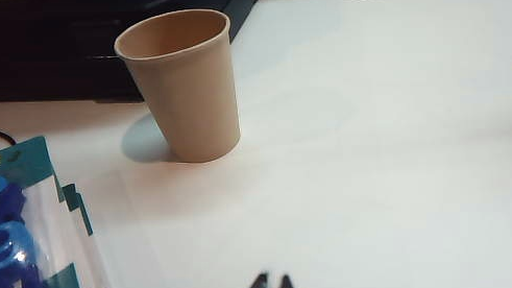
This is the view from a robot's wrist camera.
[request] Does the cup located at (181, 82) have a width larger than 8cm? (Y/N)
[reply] N.
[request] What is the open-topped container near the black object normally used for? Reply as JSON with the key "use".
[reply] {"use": "holding drinks"}
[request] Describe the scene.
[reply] A plain brown paper cup stands on a white surface, in front of a black object at the upper left. At the left edge is part of a clear and teal container or package with shiny blue items in it. The rest of the surface is mostly empty, with two small dark tips showing at the bottom edge.
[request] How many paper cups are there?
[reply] Just one
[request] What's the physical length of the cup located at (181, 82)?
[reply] ~10.8cm.
